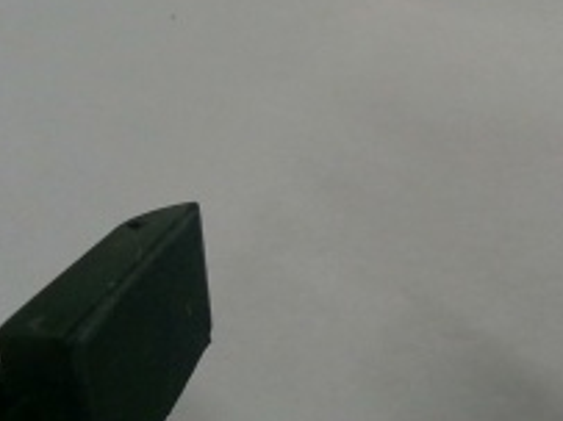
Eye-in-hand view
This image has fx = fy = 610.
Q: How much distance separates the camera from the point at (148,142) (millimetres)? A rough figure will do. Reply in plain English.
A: The point at (148,142) sits 186 millimeters from the camera.
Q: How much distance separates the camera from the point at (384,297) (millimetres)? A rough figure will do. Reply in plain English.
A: The point at (384,297) sits 146 millimeters from the camera.
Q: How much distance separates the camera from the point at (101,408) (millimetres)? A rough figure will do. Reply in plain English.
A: The point at (101,408) sits 69 millimeters from the camera.
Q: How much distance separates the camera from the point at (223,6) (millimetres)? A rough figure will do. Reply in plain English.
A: The point at (223,6) sits 214 millimeters from the camera.
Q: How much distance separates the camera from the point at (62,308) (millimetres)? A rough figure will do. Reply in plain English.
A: The point at (62,308) sits 70 millimeters from the camera.
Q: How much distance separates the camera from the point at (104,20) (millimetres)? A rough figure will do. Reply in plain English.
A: The point at (104,20) sits 219 millimeters from the camera.
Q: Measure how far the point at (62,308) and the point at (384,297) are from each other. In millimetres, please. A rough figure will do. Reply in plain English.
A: In the real scene, the point at (62,308) and the point at (384,297) are separated by 90 millimeters, point to point.
